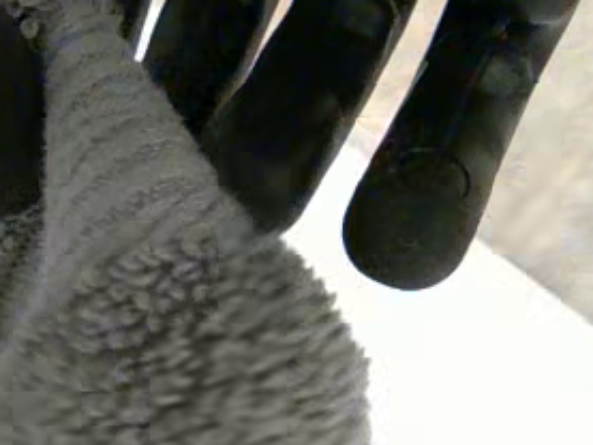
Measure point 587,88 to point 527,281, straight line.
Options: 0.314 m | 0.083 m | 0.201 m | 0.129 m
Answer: 0.129 m
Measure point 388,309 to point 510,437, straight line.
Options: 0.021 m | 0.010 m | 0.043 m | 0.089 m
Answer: 0.089 m
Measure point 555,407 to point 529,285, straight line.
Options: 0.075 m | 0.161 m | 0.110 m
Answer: 0.161 m
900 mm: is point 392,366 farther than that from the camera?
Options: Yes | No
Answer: No
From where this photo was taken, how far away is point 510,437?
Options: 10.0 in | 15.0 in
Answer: 15.0 in
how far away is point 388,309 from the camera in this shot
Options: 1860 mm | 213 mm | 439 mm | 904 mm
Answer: 439 mm
